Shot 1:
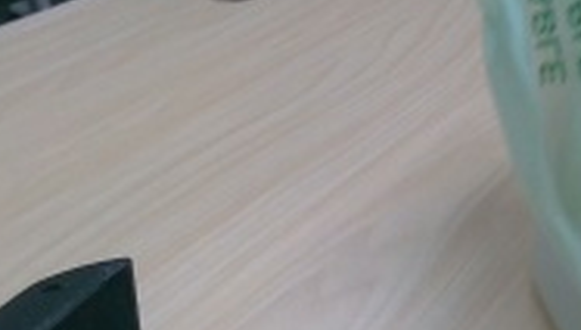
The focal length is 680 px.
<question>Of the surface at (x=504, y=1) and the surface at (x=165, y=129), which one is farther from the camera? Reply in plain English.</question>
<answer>The surface at (x=165, y=129) is farther.</answer>
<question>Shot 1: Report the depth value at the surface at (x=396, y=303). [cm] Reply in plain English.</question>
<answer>Estimated at 28 cm.</answer>
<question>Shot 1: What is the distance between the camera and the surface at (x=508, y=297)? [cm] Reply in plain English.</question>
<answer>Approximately 27 cm.</answer>
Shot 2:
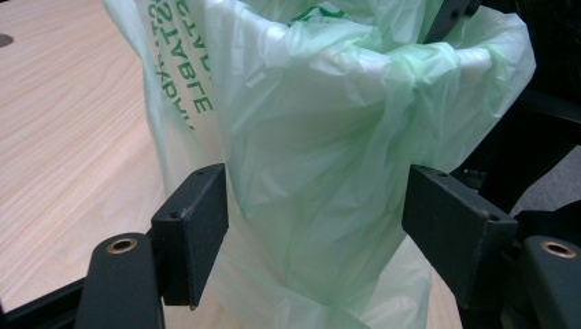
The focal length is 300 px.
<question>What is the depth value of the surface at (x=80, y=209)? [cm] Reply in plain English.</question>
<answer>21 cm or so.</answer>
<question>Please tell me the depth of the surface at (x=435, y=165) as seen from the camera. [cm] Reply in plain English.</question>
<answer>Around 9 cm.</answer>
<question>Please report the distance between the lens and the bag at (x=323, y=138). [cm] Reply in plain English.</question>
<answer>Somewhere near 8 cm.</answer>
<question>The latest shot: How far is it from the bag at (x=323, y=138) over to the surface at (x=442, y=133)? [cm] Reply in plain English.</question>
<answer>About 4 cm, straight-line.</answer>
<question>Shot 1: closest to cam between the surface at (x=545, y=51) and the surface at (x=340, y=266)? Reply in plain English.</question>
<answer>The nearer one is the surface at (x=545, y=51).</answer>
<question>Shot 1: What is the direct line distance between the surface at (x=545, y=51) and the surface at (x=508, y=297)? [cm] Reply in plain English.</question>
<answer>~13 cm</answer>
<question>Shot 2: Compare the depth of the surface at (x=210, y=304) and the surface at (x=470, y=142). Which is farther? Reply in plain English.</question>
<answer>The surface at (x=210, y=304) is deeper.</answer>
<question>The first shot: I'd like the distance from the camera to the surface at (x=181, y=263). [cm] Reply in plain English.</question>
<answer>Depth: 31 cm.</answer>
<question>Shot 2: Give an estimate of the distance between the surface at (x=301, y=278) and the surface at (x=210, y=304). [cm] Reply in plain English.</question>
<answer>I get 9 cm.</answer>
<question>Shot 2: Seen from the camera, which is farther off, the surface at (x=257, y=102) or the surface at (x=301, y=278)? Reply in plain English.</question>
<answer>The surface at (x=301, y=278).</answer>
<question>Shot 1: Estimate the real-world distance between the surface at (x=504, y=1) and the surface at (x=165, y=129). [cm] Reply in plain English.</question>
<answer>Estimated: 25 cm.</answer>
